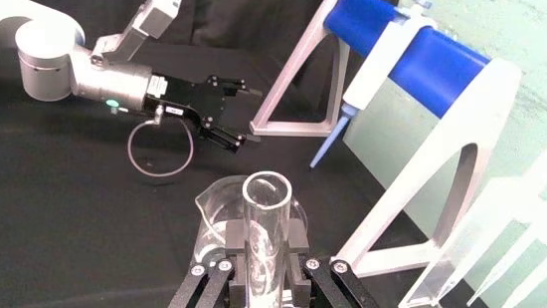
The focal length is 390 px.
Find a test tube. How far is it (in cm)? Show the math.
Position in the image: (266, 188)
Opposite edges: (246, 241), (286, 241)
Apparent size = 286 - 246 = 40 px
Actual size ≈ 1.5 cm
Distance from the camera = focal length · actual size / apparent size = 390 · 1.5 / 40 = 14.6 cm
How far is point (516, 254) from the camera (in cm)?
33.6
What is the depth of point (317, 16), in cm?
59.0
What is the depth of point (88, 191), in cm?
47.2
